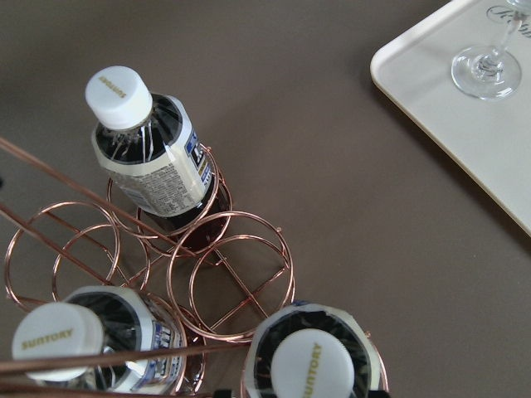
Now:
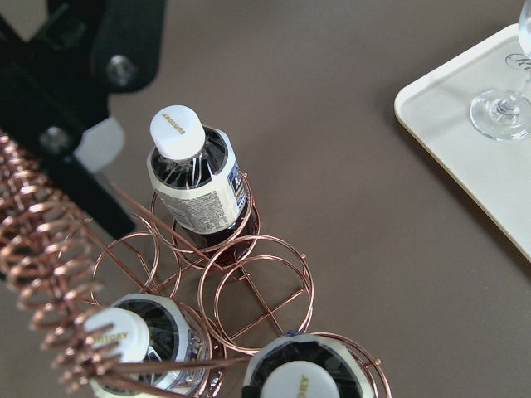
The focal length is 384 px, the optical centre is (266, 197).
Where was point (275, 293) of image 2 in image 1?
[256, 276]
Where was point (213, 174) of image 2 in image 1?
[167, 144]
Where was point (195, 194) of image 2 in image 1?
[148, 169]
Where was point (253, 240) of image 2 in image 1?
[225, 220]
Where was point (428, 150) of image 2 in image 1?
[409, 114]
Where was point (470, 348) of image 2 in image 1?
[463, 319]
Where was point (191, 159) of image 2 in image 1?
[138, 128]
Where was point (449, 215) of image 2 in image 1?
[434, 181]
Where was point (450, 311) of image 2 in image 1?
[439, 281]
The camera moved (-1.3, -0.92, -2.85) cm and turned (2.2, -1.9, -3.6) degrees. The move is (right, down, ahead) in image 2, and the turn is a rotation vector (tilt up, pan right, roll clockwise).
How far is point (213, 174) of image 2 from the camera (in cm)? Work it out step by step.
Same point in image 1: (167, 144)
Lens distortion: small
Corrected for the turn = (167, 144) rotated by (-2.2, 1.9, 3.6) degrees = (184, 154)
Disparity in x = 184 − 213 = -29 px
Pixels from centre = 184 − 266 = -82 px
Depth = (focal length × move right − pixels from centre × move ahead) / disparity = (384 × (-1.3) − (-82) × (-2.85)) / (-29) = (-499.2 − 233.7) / (-29) = -732.9 / (-29) = 25.3 cm
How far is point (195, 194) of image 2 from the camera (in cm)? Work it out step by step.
Same point in image 1: (148, 169)
Lens distortion: small
Corrected for the turn = (148, 169) rotated by (-2.2, 1.9, 3.6) degrees = (164, 177)
Disparity in x = 164 − 195 = -31 px
Pixels from centre = 164 − 266 = -102 px
Depth = (focal length × move right − pixels from centre × move ahead) / disparity = (384 × (-1.3) − (-102) × (-2.85)) / (-31) = (-499.2 − 290.7) / (-31) = -789.9 / (-31) = 25.5 cm
